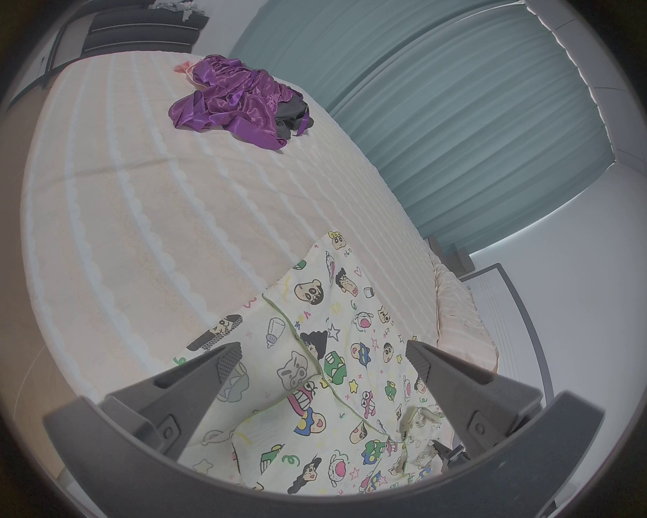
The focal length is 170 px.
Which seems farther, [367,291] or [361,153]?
[361,153]

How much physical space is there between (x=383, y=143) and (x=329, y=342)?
1.483 meters

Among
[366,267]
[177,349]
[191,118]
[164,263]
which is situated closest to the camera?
[177,349]

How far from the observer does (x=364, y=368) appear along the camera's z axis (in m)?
0.272

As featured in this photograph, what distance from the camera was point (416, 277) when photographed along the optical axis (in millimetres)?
675

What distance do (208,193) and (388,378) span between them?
0.463 m

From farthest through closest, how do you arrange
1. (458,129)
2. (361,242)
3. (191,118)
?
(458,129) > (361,242) > (191,118)

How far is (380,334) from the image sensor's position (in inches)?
13.61

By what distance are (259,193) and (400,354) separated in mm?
460

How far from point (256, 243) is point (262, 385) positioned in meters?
0.184

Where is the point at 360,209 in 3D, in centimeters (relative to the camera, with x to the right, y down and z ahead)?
(12.5, -16.0, 55.3)

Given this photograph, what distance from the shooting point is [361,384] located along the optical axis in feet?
0.822

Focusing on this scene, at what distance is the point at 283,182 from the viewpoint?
1.138ft

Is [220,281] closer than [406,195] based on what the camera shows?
Yes

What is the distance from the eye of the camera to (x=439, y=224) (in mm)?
1360

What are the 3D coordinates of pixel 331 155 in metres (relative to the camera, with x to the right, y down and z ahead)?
(0.035, -0.399, 0.613)

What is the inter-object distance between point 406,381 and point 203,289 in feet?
1.467

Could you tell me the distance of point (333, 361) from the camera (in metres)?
0.236

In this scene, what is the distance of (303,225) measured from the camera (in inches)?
12.95

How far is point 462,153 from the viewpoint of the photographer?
0.966m

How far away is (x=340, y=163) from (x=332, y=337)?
0.629m

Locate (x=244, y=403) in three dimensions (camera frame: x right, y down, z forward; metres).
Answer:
(-0.082, 0.152, 0.142)

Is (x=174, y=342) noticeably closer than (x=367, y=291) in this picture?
Yes
